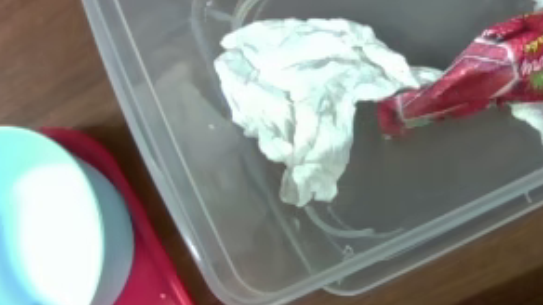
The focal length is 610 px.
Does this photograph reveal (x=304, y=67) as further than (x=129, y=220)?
No

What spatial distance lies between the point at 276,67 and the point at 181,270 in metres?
0.122

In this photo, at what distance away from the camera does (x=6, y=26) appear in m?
0.406

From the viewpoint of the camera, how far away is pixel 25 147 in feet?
1.165

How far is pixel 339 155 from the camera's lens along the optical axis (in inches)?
11.59

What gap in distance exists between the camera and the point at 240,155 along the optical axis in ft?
1.045

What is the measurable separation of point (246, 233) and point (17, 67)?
203 millimetres

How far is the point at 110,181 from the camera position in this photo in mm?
358

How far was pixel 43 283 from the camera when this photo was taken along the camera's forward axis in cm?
37.1

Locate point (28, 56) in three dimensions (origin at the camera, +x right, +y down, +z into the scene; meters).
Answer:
(-0.138, -0.054, 0.397)

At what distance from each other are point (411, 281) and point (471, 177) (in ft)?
0.202

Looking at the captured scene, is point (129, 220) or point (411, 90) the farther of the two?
point (129, 220)

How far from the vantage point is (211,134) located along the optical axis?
0.306 metres

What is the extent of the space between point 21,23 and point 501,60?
28.4cm

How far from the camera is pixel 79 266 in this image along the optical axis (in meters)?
0.364

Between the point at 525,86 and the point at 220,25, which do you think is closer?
the point at 525,86

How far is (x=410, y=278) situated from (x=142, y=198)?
0.156 metres

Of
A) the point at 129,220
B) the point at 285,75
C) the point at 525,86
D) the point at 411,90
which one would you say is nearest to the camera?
the point at 525,86

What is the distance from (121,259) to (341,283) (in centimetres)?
11.1

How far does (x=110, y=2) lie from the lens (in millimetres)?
265

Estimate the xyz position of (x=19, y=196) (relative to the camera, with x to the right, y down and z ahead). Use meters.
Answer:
(-0.142, 0.027, 0.381)

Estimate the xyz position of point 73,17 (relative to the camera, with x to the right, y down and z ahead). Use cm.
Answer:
(-11.1, -7.6, 39.0)

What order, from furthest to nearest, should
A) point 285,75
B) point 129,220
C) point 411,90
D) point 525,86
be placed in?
point 129,220 > point 285,75 > point 411,90 > point 525,86
